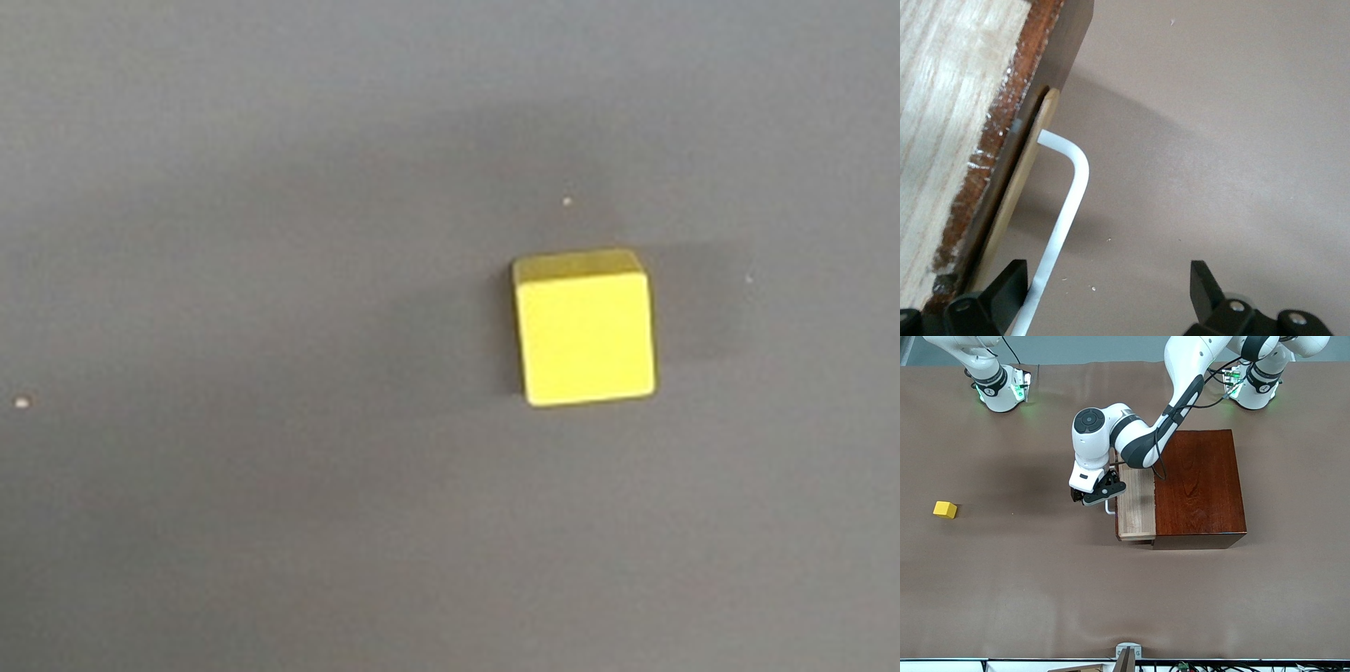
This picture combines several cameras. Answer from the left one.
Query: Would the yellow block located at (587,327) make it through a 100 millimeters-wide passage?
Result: yes
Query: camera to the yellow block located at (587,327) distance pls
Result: 46.7 centimeters
